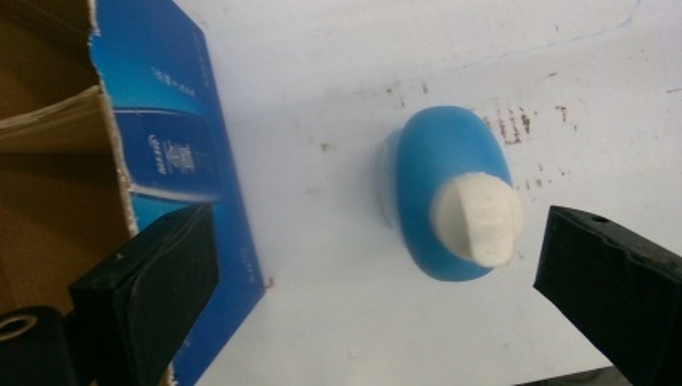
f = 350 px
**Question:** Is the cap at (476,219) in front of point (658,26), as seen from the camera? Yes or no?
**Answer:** yes

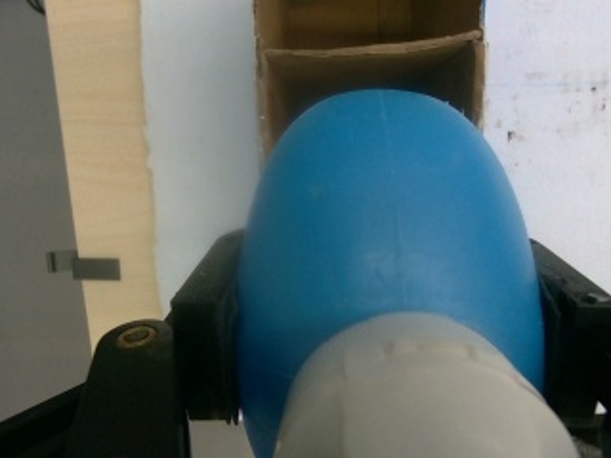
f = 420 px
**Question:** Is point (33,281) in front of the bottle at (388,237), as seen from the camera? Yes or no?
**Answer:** no

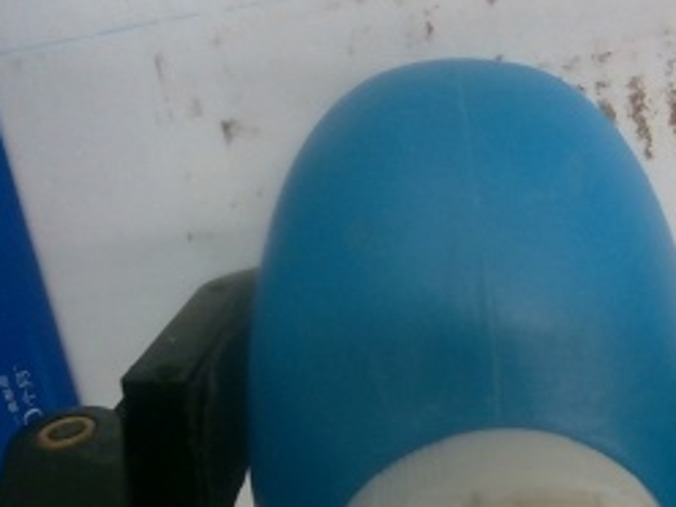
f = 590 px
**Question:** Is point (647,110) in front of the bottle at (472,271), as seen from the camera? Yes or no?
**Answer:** no

